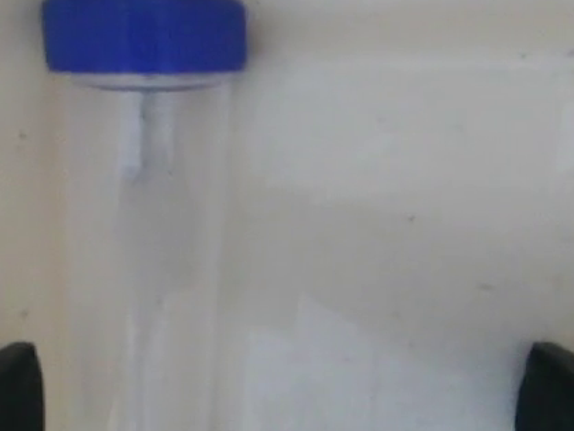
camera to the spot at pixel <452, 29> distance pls approximately 11.0 cm
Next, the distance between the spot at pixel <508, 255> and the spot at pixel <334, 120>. approximately 3.8 cm
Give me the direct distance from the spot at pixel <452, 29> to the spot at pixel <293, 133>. approximately 3.2 cm
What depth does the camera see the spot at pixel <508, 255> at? approximately 11.5 cm
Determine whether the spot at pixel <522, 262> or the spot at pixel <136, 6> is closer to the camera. the spot at pixel <136, 6>
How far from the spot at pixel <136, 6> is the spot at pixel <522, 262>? approximately 7.4 cm
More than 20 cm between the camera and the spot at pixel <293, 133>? no
